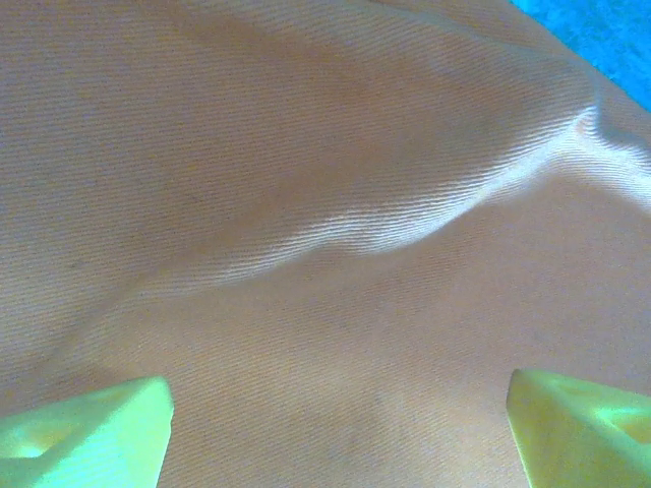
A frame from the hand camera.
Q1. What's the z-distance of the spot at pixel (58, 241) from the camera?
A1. 11.3 cm

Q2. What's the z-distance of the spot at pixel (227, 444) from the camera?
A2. 13.3 cm

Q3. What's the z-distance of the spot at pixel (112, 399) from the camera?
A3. 7.8 cm

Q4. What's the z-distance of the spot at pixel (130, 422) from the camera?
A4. 7.6 cm

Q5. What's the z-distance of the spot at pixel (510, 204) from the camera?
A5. 15.6 cm

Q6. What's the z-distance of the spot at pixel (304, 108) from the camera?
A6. 12.7 cm

